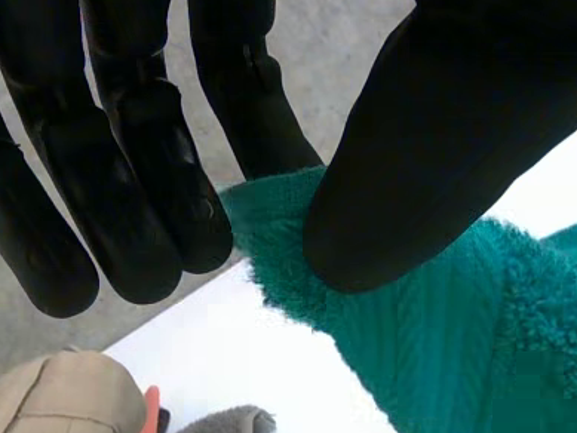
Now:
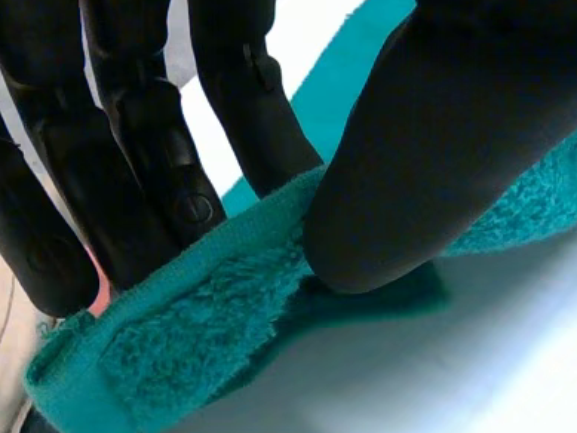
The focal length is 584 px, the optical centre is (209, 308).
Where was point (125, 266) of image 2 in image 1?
on the gripper
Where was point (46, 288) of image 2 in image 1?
on the gripper
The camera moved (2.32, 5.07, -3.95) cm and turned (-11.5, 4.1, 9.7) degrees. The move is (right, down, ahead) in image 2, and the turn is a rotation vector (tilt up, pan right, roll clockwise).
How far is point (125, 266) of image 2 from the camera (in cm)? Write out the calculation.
Match in image 1: it moves with the camera, so can't triangulate
Estimated depth: about 12.4 cm
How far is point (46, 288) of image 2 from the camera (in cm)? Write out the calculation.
Match in image 1: it moves with the camera, so can't triangulate
Estimated depth: about 11.9 cm
